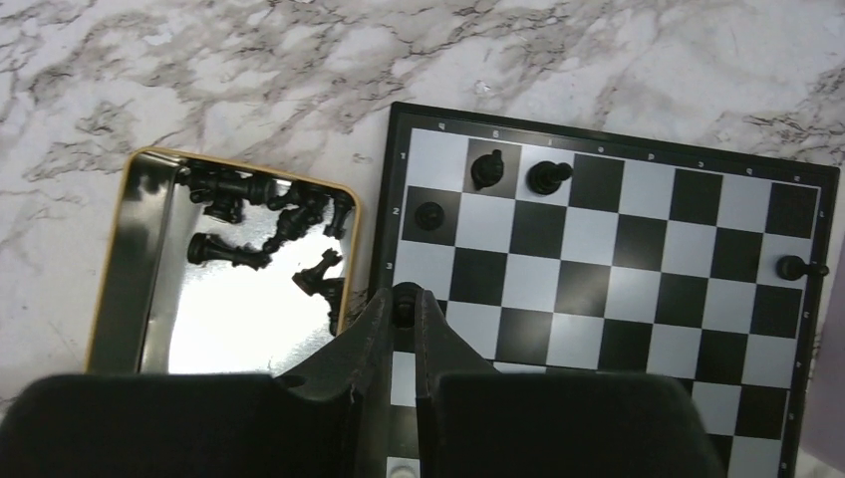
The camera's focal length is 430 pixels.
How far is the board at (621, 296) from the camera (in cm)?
26.9
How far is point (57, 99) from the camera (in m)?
0.249
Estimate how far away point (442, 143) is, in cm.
24.8
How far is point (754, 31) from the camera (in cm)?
27.6
